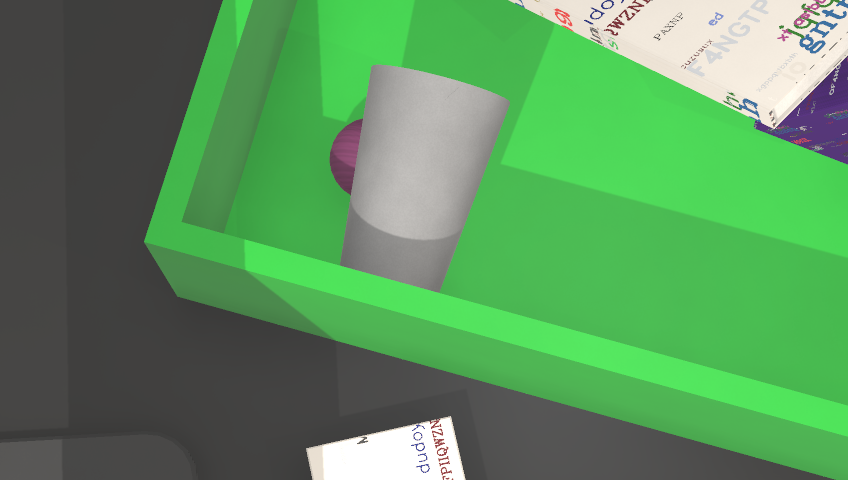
Tell me how far it is between the spot at pixel (596,66) and the spot at pixel (170,174). I need it in inches. Tell me briefly. Answer: Looks like 10.1 inches.
How far away from the viewer does the cup @ (417,173) sit in inches? Tell me briefly. Answer: 34.0 inches.
What is the distance between the cup @ (417,173) and the spot at pixel (446,145), measured point to point in inches? Tell me briefly. Answer: It's about 0.8 inches.
